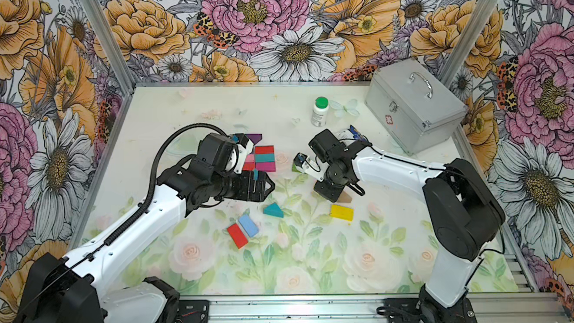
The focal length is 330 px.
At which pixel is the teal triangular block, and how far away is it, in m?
(273, 209), 0.911 m
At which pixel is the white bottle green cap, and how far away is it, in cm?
(318, 117), 107.8 cm
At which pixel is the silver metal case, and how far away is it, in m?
(399, 96), 0.995 m
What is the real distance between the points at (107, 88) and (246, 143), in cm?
64.3
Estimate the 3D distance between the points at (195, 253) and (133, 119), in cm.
53.8
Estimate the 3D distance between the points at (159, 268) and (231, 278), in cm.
18.3
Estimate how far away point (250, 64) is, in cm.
121.8
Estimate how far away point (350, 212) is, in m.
0.913
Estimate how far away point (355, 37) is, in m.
1.128
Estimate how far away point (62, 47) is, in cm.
88.6
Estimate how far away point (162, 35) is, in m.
1.111
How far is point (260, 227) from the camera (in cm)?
89.8
